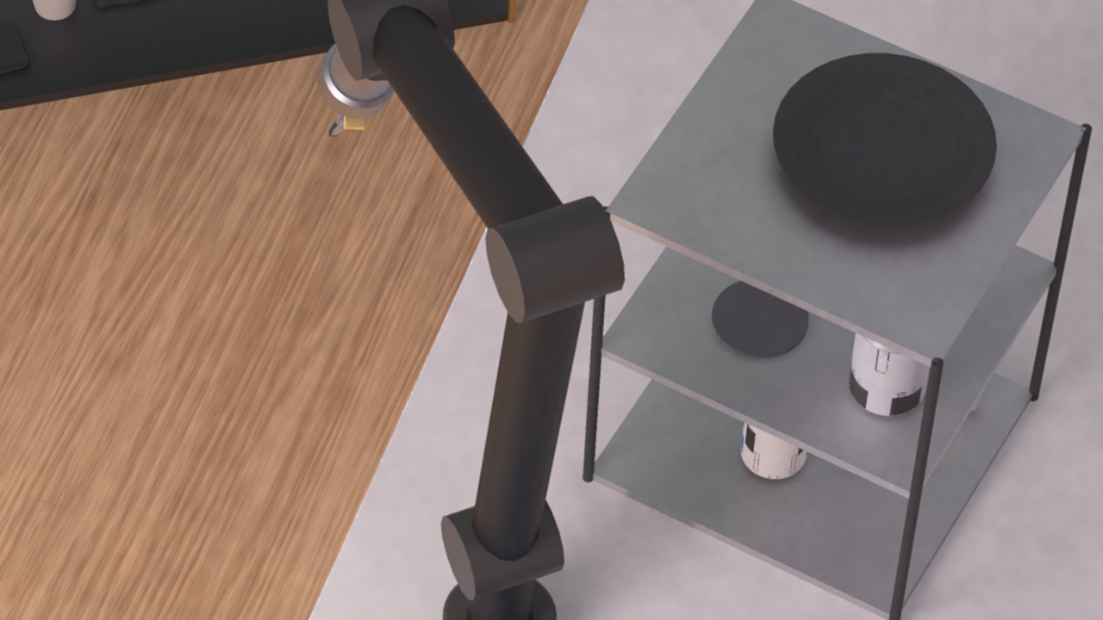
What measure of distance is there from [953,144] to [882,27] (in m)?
0.684

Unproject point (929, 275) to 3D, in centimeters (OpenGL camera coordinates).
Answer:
(34.8, 3.1, -414.1)

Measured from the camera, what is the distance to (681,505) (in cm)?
449.3

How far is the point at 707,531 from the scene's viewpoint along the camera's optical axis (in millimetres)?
4484

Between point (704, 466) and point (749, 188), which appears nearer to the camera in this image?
point (749, 188)

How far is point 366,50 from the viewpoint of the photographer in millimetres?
4097

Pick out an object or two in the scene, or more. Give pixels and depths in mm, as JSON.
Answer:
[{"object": "plate", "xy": [884, 139], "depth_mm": 4232}]

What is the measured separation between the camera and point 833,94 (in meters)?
4.256

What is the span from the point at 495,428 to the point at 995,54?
1065mm

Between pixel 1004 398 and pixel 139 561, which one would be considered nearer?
pixel 1004 398

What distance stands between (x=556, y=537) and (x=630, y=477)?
0.273m

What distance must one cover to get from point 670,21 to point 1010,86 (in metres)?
0.375

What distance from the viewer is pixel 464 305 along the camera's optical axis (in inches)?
183.08

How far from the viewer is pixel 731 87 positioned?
4.270 metres

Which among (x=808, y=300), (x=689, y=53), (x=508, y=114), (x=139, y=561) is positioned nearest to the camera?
(x=808, y=300)

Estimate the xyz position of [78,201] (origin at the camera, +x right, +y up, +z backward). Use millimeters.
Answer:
(-587, 134, -5578)

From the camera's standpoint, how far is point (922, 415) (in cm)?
415.0

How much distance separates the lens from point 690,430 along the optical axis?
14.925 feet
